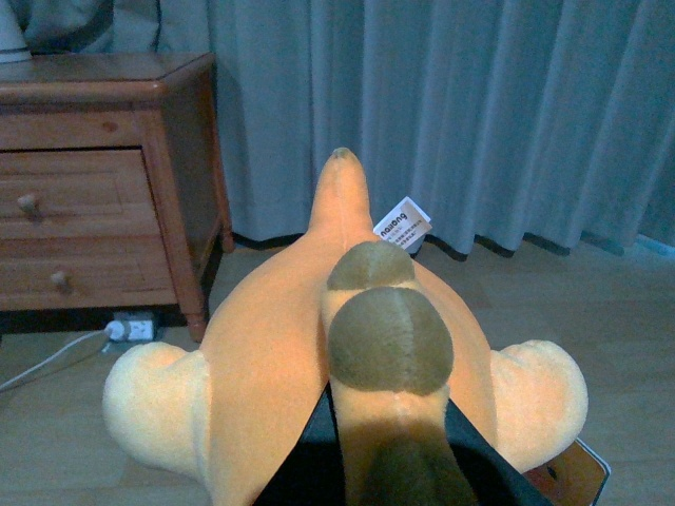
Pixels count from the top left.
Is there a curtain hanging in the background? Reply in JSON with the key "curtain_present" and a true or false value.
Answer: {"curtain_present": true}
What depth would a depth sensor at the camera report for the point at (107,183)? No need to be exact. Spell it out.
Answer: sixty-six centimetres
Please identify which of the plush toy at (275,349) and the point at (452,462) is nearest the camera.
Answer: the point at (452,462)
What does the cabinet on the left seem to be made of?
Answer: Brown wood
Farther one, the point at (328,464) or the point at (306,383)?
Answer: the point at (306,383)
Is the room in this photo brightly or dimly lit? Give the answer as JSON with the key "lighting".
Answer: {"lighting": "dim"}
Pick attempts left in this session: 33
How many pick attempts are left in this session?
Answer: There are 33 pick attempts left in this session.
